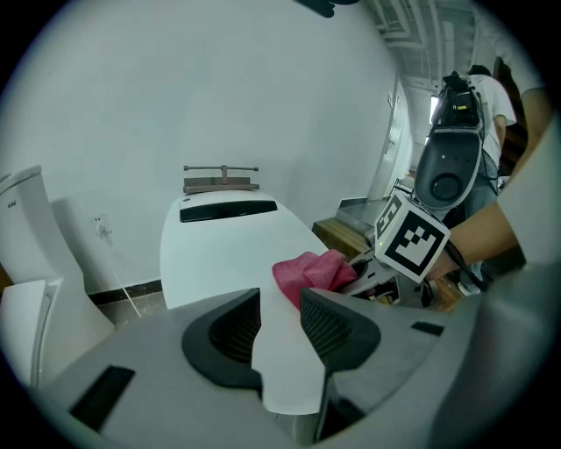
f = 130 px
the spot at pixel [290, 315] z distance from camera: 0.199 meters
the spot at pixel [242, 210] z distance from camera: 0.386 meters
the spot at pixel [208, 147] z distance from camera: 0.436 meters
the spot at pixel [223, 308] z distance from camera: 0.072 meters
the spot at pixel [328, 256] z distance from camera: 0.224 meters
